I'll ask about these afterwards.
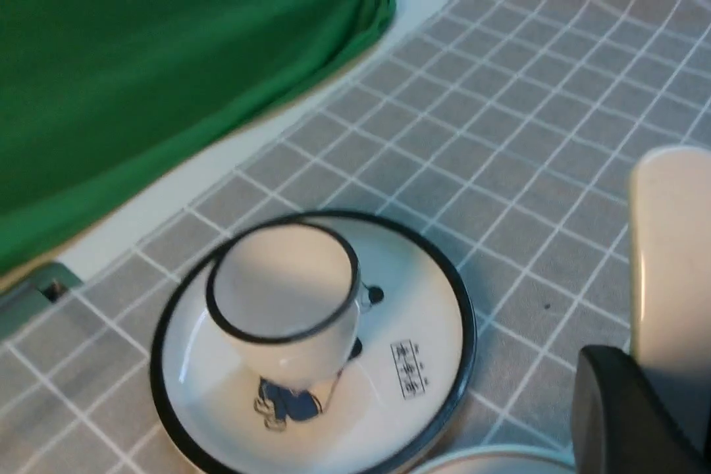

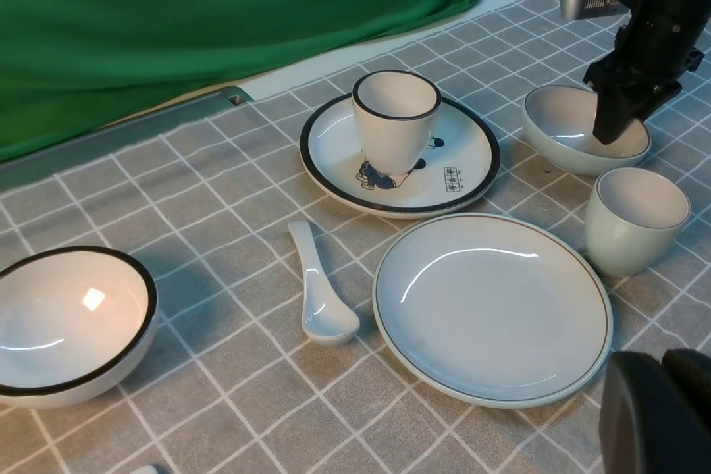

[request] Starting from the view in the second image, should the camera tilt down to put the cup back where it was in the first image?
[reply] No
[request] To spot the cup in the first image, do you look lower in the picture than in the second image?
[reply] Yes
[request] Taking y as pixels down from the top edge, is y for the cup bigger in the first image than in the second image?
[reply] Yes
